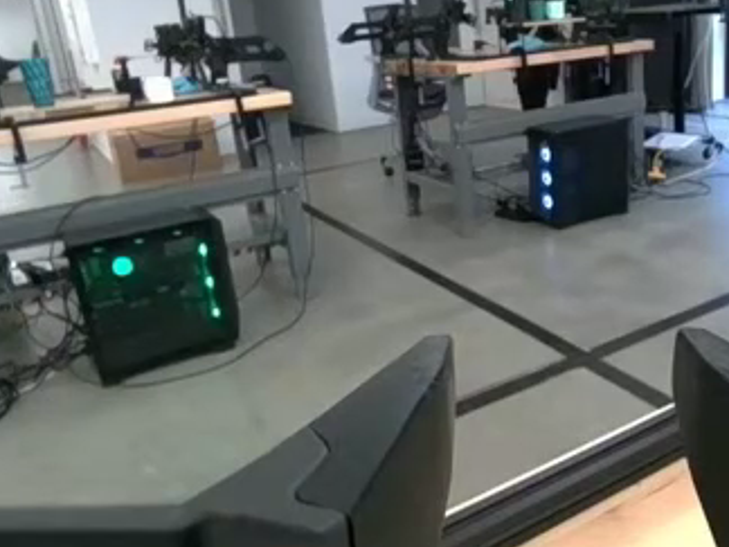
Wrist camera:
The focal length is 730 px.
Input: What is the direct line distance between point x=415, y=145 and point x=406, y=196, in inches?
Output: 18.4 in
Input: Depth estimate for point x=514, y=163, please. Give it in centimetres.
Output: 381.5 cm
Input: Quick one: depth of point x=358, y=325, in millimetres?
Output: 2773 mm
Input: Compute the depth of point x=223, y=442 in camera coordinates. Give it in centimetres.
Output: 216.9 cm
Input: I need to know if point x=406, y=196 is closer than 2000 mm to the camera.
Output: no
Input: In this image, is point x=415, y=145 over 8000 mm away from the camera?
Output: no
